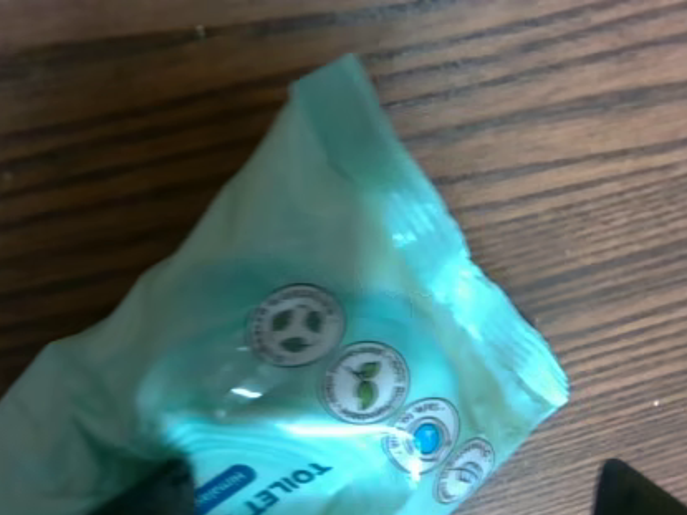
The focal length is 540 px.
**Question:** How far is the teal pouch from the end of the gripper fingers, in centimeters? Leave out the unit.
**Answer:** 3.0

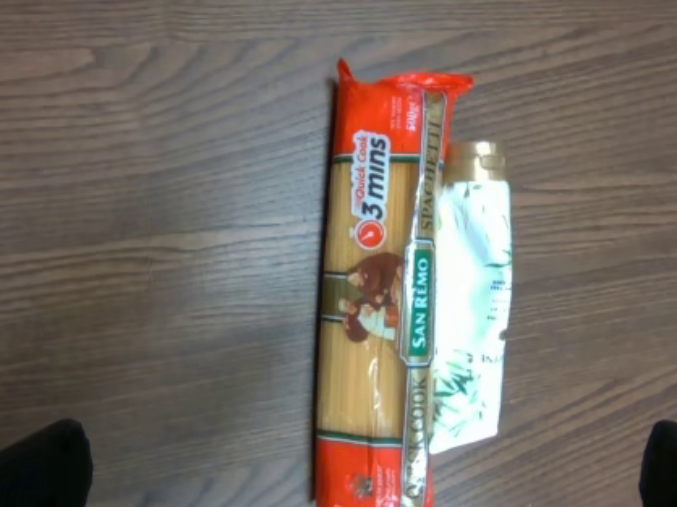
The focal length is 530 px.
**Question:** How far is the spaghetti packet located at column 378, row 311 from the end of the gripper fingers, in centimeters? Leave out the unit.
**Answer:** 24.0

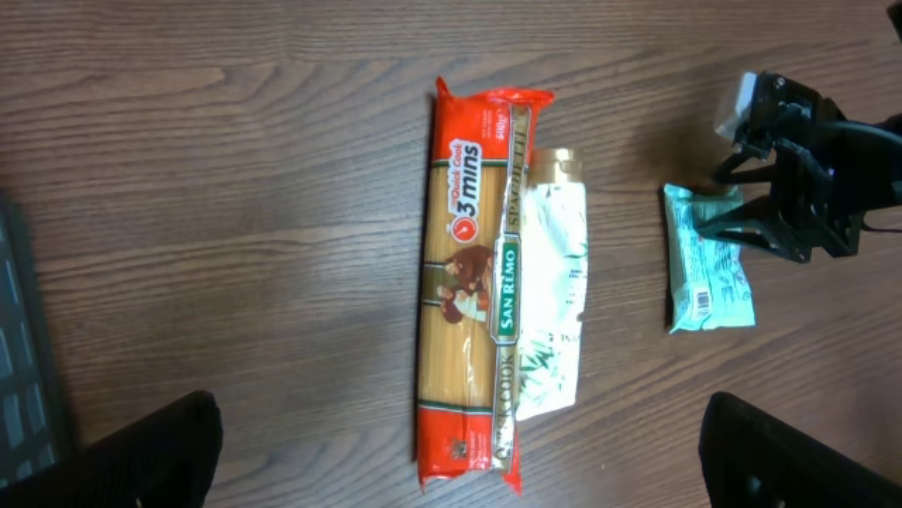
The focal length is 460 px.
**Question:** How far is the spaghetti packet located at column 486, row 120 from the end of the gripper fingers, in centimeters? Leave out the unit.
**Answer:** 27.3

